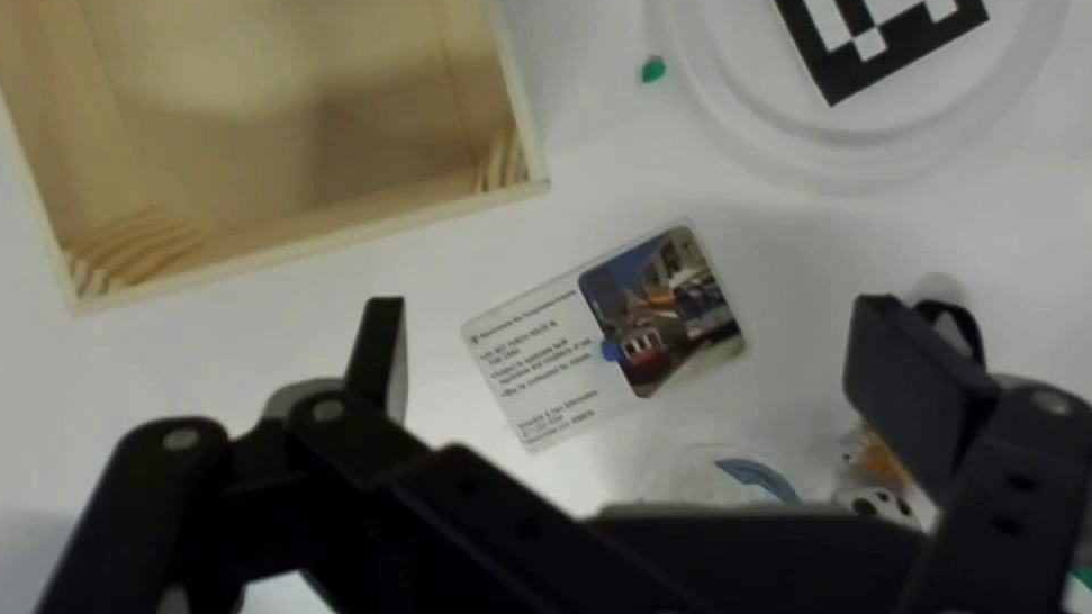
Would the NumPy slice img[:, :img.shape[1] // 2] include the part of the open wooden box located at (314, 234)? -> yes
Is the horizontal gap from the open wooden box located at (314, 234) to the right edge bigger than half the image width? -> yes
